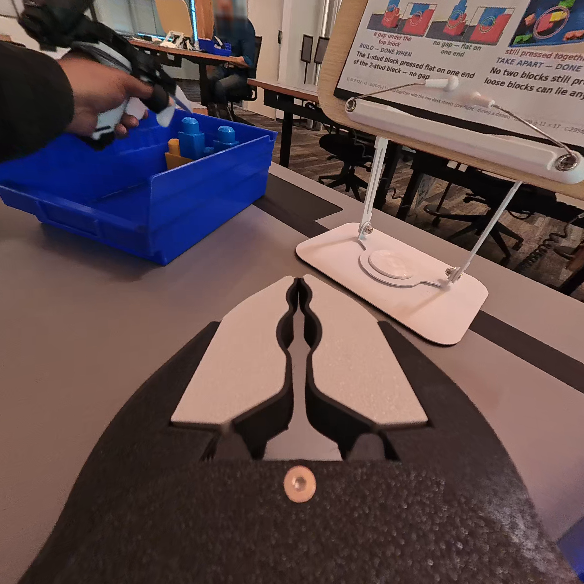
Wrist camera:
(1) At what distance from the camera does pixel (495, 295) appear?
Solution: It's roughly 13.5 inches from the lens.
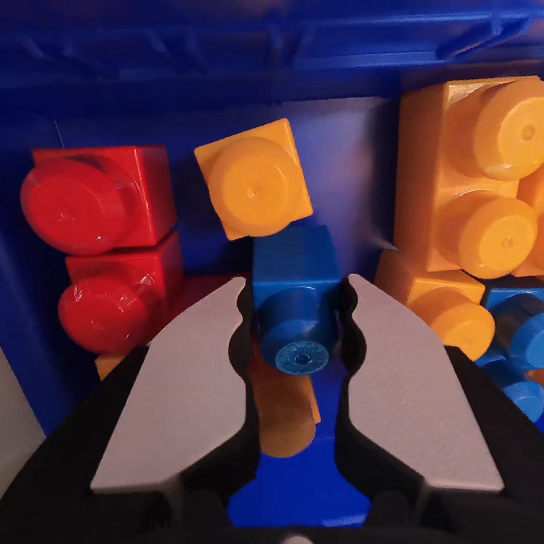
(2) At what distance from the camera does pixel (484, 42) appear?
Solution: It's roughly 3.6 inches from the lens.
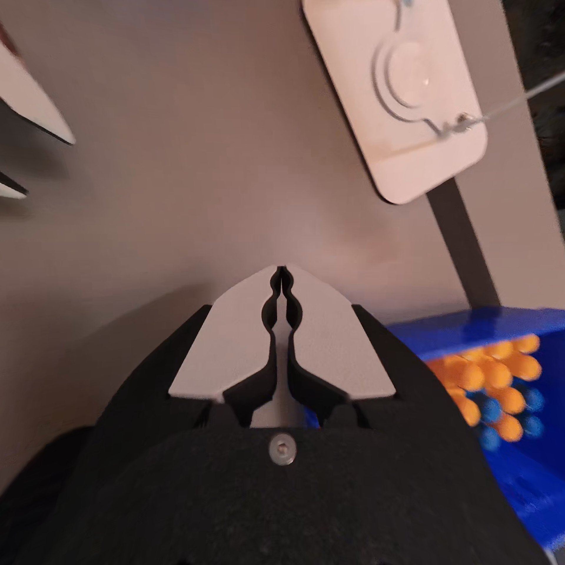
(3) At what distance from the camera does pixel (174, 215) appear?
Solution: It's roughly 8.3 inches from the lens.
